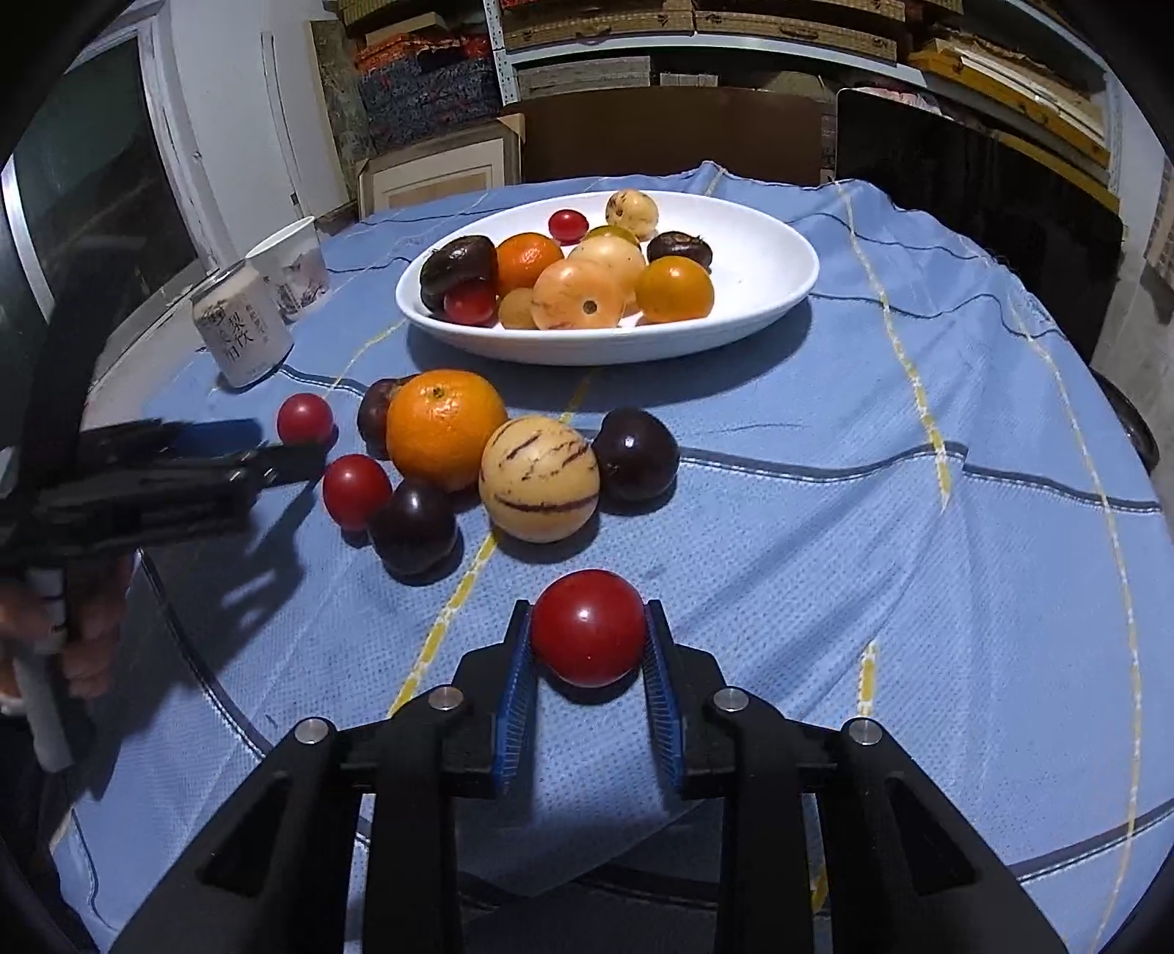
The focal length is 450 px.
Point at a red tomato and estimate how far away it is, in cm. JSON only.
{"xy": [589, 628], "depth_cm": 10.3}
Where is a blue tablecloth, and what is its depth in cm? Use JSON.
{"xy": [844, 529], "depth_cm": 12.9}
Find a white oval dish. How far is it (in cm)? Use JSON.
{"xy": [771, 243], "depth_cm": 24.9}
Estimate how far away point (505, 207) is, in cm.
44.9
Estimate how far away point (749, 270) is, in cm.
25.0
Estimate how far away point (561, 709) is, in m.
0.116
